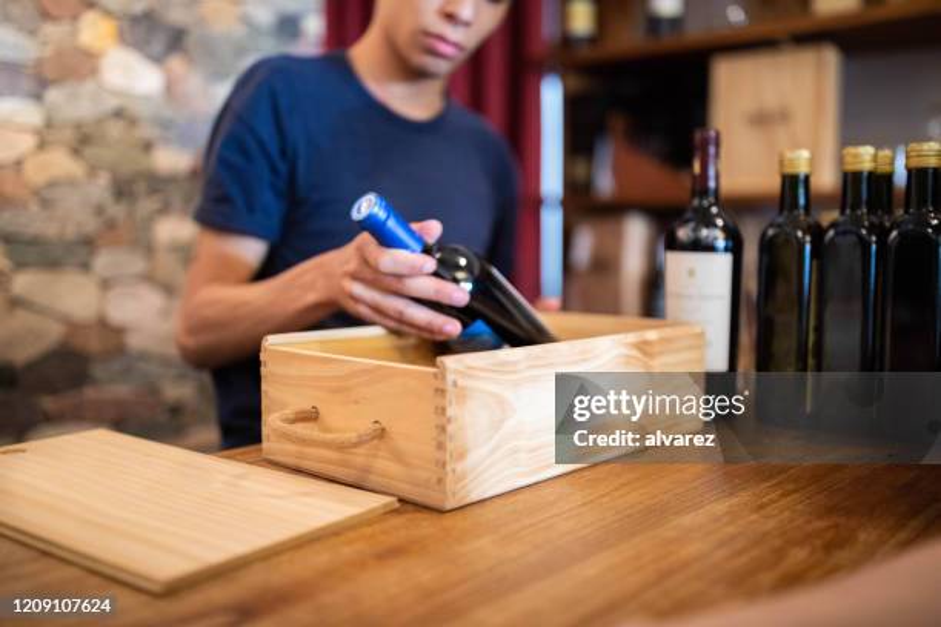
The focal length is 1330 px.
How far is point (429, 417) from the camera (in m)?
1.12
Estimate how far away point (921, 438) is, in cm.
126.5
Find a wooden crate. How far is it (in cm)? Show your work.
Location: (443, 403)
Endpoints: (265, 431), (701, 366)
Apparent size = √((701 - 265)² + (431 - 366)²) = 441 px
Actual size ≈ 39.0 cm
Depth = focal length · actual size / apparent size = 1330 · 39.0 / 441 = 117.6 cm
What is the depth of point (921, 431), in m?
1.27
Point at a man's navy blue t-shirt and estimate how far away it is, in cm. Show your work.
Location: (331, 166)
Endpoints: (211, 228), (478, 117)
Apparent size = √((478 - 211)² + (228 - 117)²) = 289 px
Actual size ≈ 39.6 cm
Depth = focal length · actual size / apparent size = 1330 · 39.6 / 289 = 182.2 cm
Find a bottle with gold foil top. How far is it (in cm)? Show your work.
Location: (852, 272)
Endpoints: (847, 371), (858, 146)
Apparent size = √((858 - 847)² + (371 - 146)²) = 225 px
Actual size ≈ 22.5 cm
Depth = focal length · actual size / apparent size = 1330 · 22.5 / 225 = 133.0 cm
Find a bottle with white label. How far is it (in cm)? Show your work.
Location: (704, 262)
Endpoints: (698, 129), (711, 369)
Apparent size = √((711 - 698)² + (369 - 129)²) = 240 px
Actual size ≈ 25.4 cm
Depth = focal length · actual size / apparent size = 1330 · 25.4 / 240 = 140.8 cm
